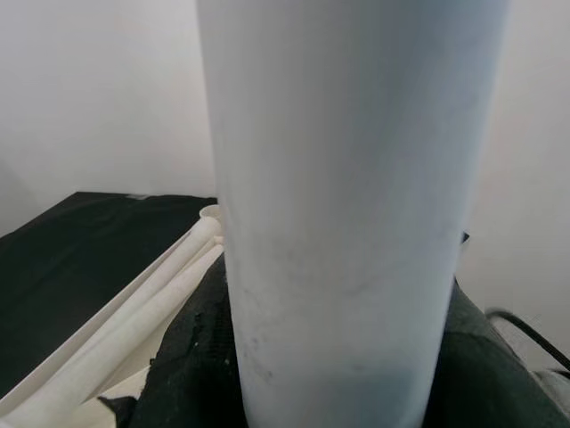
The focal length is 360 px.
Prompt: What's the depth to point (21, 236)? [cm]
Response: 79.4 cm

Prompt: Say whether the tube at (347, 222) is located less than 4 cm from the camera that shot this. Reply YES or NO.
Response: NO

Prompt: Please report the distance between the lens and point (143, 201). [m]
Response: 0.872 m

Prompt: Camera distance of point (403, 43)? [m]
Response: 0.044 m

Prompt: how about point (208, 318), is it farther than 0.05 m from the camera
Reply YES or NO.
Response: YES

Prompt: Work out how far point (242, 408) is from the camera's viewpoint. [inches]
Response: 2.5 in

